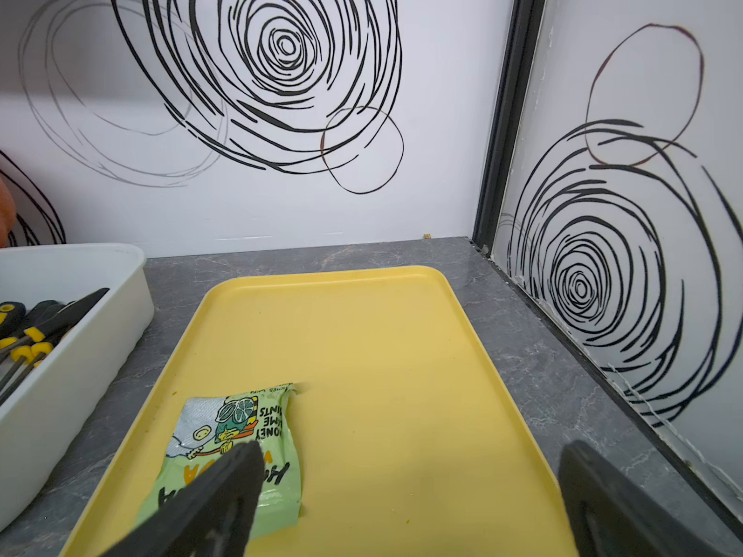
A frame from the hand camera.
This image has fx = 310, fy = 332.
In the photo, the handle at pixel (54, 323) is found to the left of the gripper.
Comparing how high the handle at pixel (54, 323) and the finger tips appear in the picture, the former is higher.
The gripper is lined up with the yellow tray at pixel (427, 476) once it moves 0.4 inches right and 4.4 inches down.
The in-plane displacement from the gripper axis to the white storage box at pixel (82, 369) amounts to 9.1 inches left and 2.5 inches down.
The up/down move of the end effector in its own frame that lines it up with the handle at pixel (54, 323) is 2.6 inches down.
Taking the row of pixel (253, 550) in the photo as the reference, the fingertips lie above it.
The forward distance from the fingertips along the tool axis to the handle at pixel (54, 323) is 6.4 inches.
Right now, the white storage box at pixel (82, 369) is 10.2 inches from the gripper tips.
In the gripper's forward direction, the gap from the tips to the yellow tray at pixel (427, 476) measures 2.6 inches.
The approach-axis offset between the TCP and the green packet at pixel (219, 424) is 3.6 inches.
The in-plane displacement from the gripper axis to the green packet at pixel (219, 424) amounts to 5.4 inches left and 3.8 inches down.
